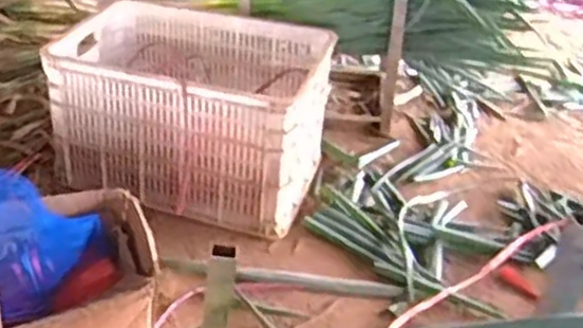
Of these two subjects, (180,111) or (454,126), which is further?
(454,126)

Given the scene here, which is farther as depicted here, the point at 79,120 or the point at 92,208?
the point at 79,120

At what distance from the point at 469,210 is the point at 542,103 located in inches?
34.84

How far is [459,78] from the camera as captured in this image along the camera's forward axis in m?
2.339

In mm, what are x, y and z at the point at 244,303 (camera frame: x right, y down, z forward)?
(-87, 251, 1363)

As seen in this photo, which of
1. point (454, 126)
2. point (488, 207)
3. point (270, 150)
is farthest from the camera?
point (454, 126)

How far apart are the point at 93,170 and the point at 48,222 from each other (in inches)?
16.80

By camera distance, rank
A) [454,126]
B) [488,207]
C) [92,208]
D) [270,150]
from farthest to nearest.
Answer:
[454,126]
[488,207]
[270,150]
[92,208]

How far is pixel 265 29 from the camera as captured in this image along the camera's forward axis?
68.19 inches

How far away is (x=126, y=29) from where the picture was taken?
179.9cm

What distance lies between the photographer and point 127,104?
1.487 meters

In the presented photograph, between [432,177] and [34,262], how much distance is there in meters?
1.089

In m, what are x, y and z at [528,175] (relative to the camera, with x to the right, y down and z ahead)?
(0.625, 0.025, 2.078)

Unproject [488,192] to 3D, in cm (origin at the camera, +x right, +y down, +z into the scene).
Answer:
(47.1, 6.4, 187.7)

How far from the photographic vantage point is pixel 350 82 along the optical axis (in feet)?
7.728

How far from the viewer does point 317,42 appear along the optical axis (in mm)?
1694

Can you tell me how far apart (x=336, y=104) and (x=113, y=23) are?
0.759m

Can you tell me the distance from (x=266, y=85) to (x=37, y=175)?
0.600m

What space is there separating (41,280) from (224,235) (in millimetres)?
481

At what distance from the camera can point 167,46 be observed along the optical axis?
1.840m

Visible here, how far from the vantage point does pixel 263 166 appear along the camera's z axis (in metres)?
1.472

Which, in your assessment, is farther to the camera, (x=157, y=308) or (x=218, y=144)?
(x=218, y=144)

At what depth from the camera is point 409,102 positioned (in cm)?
238.1
